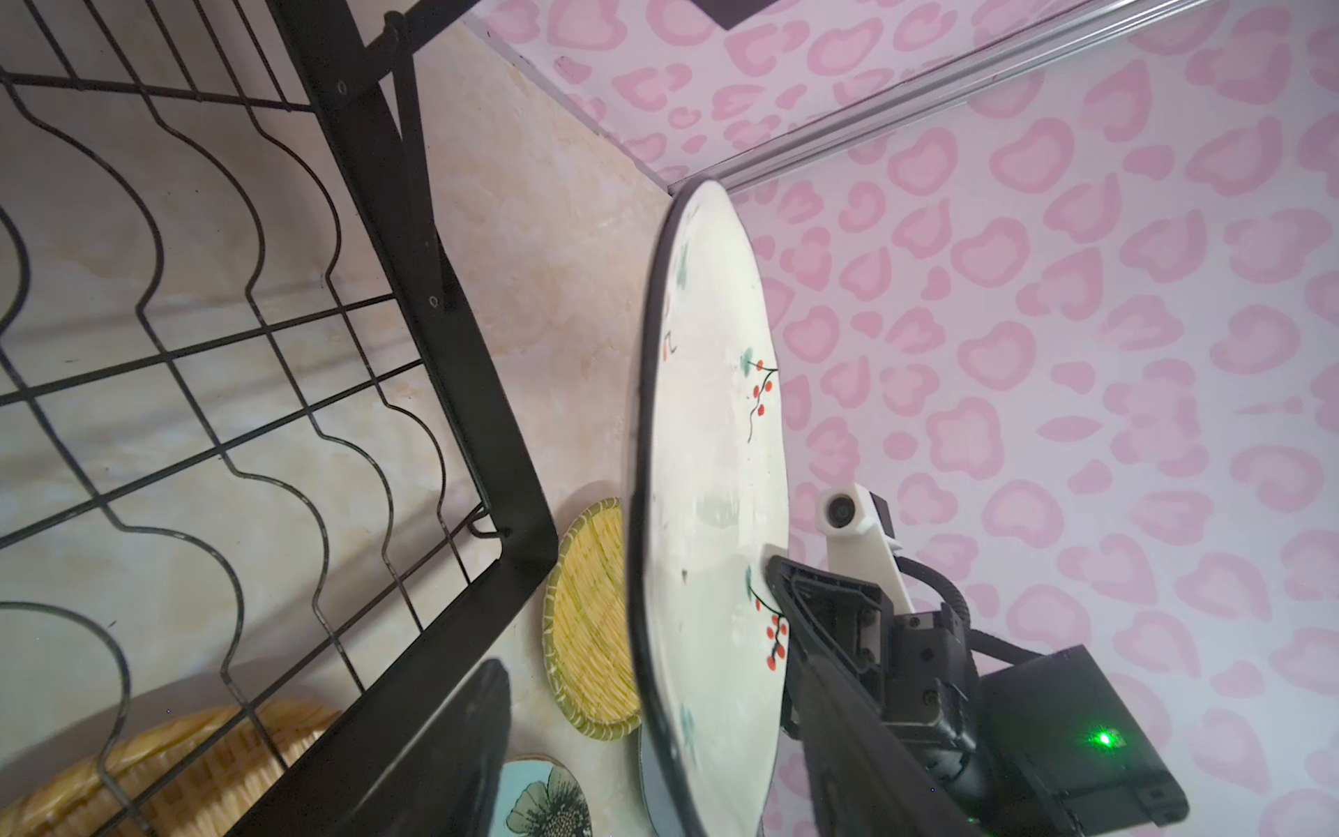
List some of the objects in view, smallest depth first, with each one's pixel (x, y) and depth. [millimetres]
black metal dish rack: [407, 648]; 266 mm
light blue plate: [537, 796]; 316 mm
woven bamboo basket: [586, 651]; 380 mm

